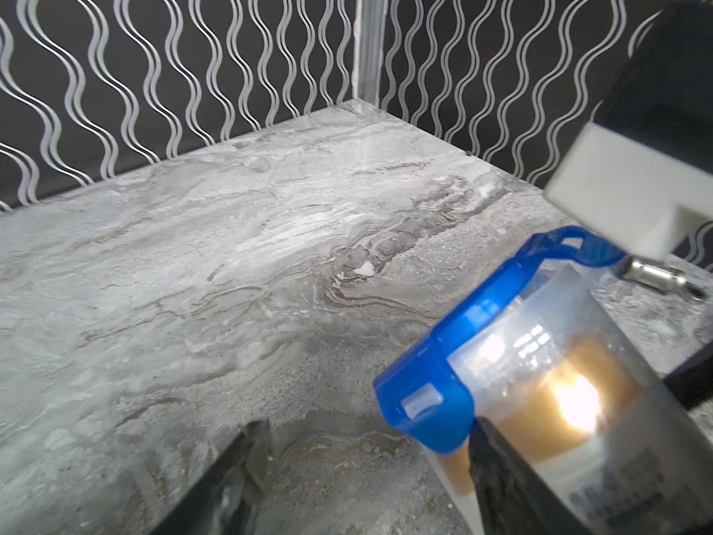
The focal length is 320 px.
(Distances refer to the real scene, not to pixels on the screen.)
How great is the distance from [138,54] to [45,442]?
378 mm

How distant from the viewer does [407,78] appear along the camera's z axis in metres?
0.584

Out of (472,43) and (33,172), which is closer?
(33,172)

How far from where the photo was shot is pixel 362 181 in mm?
430

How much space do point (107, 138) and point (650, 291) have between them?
641 millimetres

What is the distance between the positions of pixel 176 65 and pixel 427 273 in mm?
396

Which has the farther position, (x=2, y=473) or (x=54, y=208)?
(x=54, y=208)

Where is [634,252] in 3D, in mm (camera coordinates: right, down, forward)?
(71, -4, 79)

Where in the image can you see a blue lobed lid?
(438, 363)

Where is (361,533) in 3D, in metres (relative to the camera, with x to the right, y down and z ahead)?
(0.003, 0.143, 0.190)

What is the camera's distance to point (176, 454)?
0.694 feet

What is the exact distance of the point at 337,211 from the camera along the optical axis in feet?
1.255

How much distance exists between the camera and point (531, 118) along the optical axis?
45.7 cm

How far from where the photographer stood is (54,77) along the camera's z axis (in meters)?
0.341

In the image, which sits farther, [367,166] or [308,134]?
[308,134]

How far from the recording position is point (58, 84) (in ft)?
1.132

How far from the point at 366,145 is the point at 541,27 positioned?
0.892 feet

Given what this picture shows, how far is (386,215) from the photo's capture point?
38.5cm
